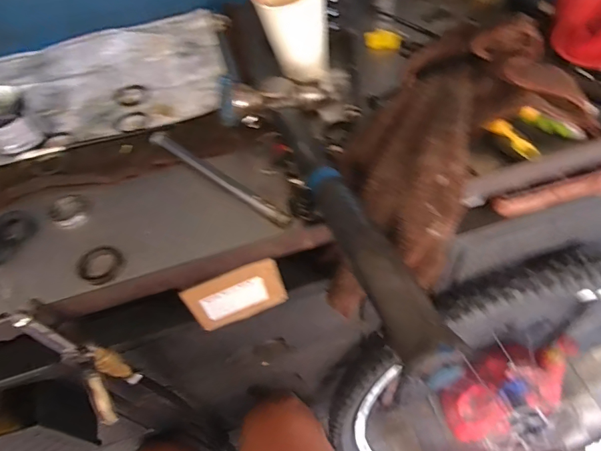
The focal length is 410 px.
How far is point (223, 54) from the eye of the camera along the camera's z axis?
544mm

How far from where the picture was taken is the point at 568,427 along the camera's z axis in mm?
936

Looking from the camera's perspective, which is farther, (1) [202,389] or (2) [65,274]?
(1) [202,389]

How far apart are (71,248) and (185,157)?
5.51 inches

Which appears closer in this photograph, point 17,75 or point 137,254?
point 137,254

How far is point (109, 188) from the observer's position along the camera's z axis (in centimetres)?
43.3

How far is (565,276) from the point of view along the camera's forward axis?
51.9 centimetres

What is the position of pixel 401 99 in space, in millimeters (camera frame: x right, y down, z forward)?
(95, -116, 386)

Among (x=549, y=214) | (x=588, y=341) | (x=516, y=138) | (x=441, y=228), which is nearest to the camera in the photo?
(x=441, y=228)

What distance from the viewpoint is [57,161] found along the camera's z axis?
45.5cm

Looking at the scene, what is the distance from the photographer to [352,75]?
0.498 meters

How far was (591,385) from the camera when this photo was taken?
1036 mm

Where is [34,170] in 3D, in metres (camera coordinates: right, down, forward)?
(-0.270, -0.055, 0.448)

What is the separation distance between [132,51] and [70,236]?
0.302m

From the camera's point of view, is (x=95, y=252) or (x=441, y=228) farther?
(x=95, y=252)

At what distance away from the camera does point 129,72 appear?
1.818ft

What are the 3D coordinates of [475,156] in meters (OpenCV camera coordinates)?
(0.172, -0.068, 0.400)

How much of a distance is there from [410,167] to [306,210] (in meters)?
0.094

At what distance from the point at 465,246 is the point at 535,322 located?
49.1 cm

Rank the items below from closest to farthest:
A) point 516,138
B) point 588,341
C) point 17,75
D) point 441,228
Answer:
point 441,228 < point 516,138 < point 17,75 < point 588,341

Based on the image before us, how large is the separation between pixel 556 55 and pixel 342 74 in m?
0.234

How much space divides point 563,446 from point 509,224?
0.763 m

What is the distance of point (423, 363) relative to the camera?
0.237 m
